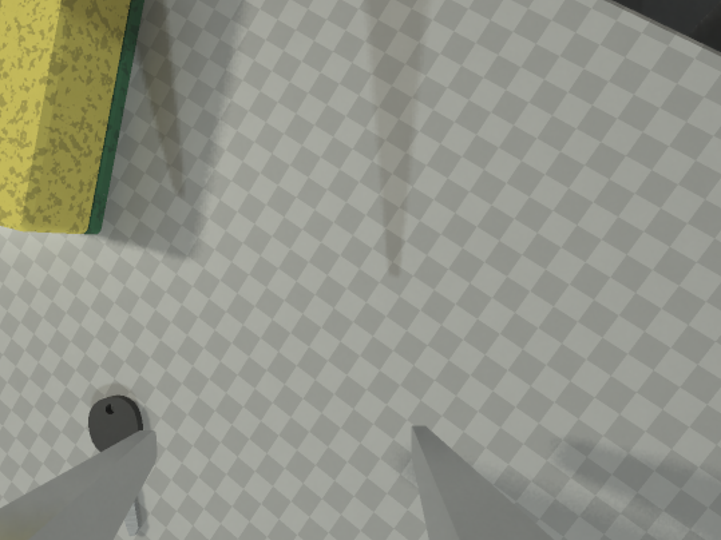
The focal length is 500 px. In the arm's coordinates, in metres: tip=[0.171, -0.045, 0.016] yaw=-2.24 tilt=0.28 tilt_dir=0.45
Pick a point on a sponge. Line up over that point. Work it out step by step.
Sponge: at (23, 74)
Going straight down, the gripper lands at: (325, 400)
Error right in the image ≈ -0.088 m
Error up in the image ≈ 0.109 m
Image right, in the arm's axes = (cos(yaw), sin(yaw)) = (cos(-2.24), sin(-2.24)) = (-0.620, -0.784)
Image up, in the arm's axes = (-sin(yaw), cos(yaw)) = (0.784, -0.620)
Move = error right × image right + error up × image up = -0.088 × (-0.620, -0.784) + 0.109 × (0.784, -0.620) = (0.140, 0.001) m
Target = tip + move = (0.171, -0.045) + (0.140, 0.001) = (0.311, -0.044) m
Length of the move = √(0.140² + 0.001²) = 0.140 m
Lined up before the move (within 0.02 m)? 0.140 ≥ 0.02, so no
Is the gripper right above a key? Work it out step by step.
Key: at (113, 431)
Going straight down, the gripper lands at: (325, 400)
Error right in the image ≈ -0.083 m
Error up in the image ≈ -0.015 m
Image right, in the arm's axes = (cos(yaw), sin(yaw)) = (cos(-2.24), sin(-2.24)) = (-0.620, -0.784)
Image up, in the arm's axes = (-sin(yaw), cos(yaw)) = (0.784, -0.620)
Move = error right × image right + error up × image up = -0.083 × (-0.620, -0.784) + (-0.015) × (0.784, -0.620) = (0.040, 0.074) m
Target = tip + move = (0.171, -0.045) + (0.040, 0.074) = (0.211, 0.029) m
Length of the move = √(0.040² + 0.074²) = 0.084 m
Lined up (within 0.02 m)? 0.084 ≥ 0.02, so no
